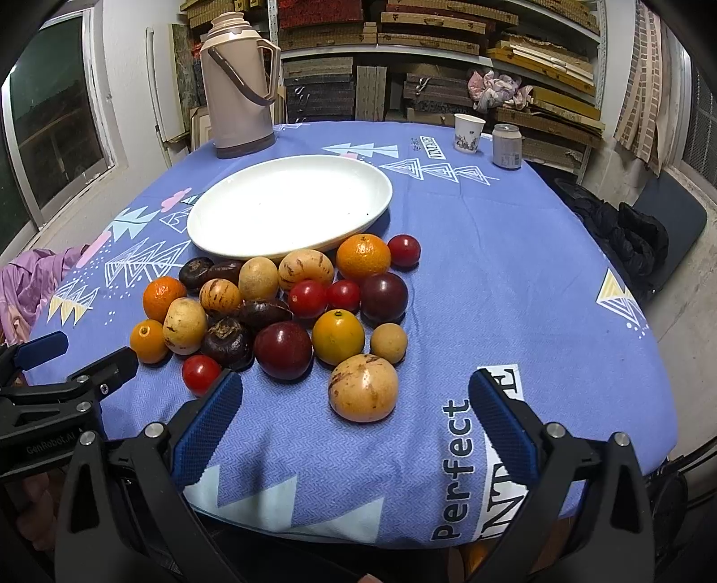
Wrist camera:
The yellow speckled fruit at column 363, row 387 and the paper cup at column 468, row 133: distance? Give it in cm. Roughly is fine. 59 cm
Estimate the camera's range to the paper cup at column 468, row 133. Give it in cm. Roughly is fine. 49 cm
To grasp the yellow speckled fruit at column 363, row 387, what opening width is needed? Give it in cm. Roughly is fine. 4 cm
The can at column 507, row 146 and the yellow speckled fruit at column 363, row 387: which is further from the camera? the can
